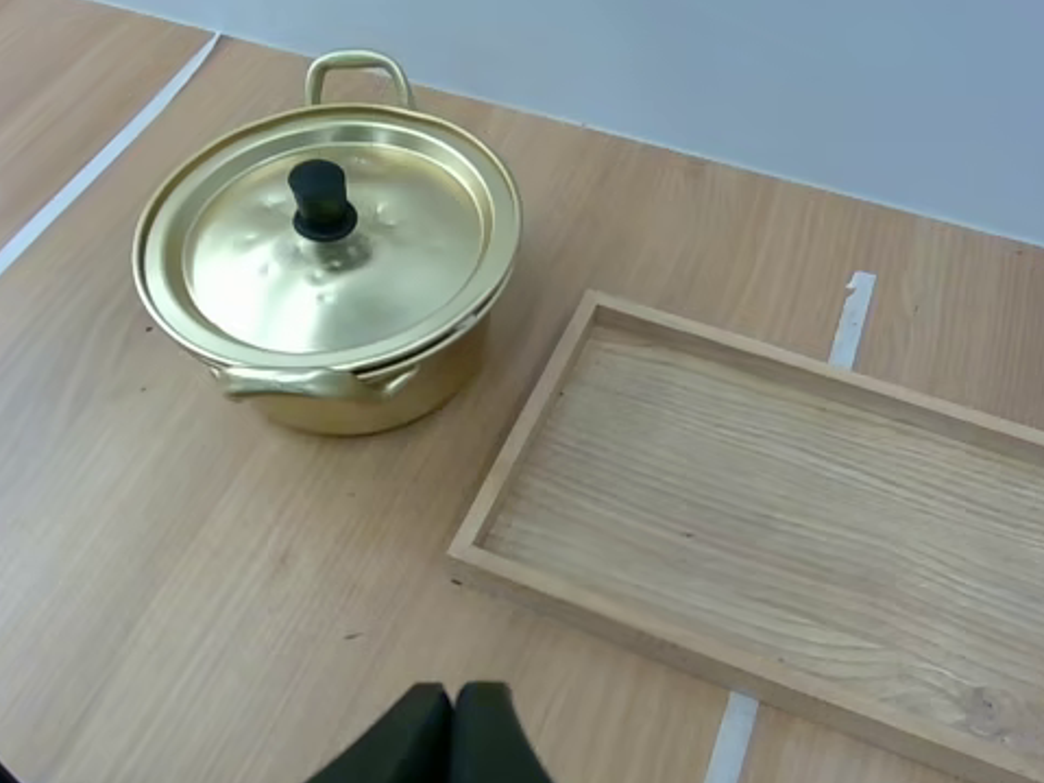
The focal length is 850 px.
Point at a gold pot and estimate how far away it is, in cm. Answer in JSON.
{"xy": [325, 256], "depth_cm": 36.3}
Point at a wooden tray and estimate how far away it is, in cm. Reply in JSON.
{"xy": [888, 561], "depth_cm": 36.5}
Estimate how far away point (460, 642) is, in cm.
35.6
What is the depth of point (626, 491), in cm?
38.3
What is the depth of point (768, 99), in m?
0.467
